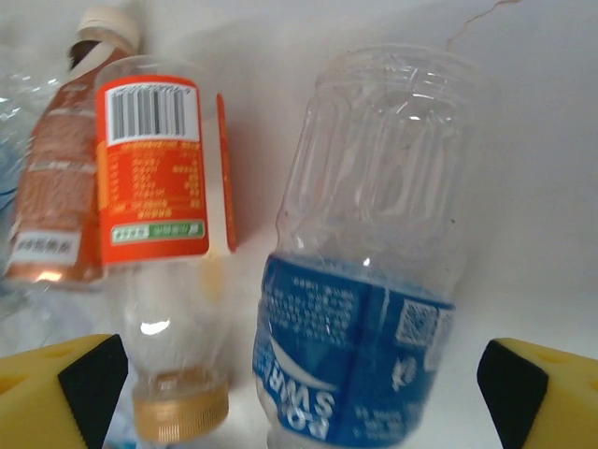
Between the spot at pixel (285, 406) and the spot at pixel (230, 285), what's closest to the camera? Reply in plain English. The spot at pixel (285, 406) is closest.
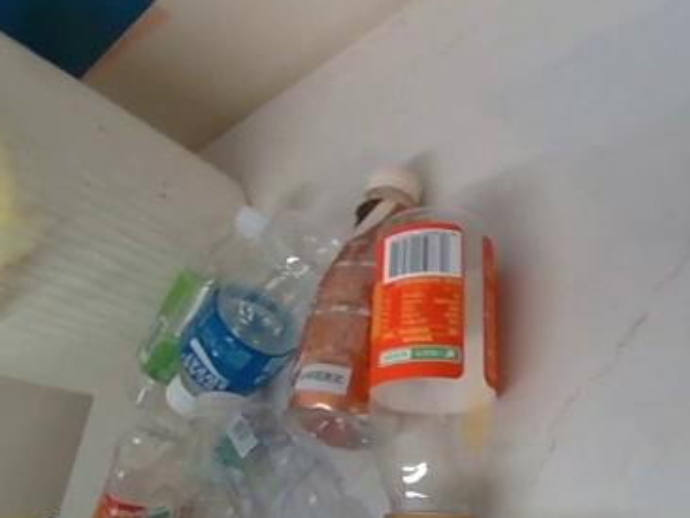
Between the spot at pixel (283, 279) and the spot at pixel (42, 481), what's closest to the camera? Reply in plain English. The spot at pixel (283, 279) is closest.
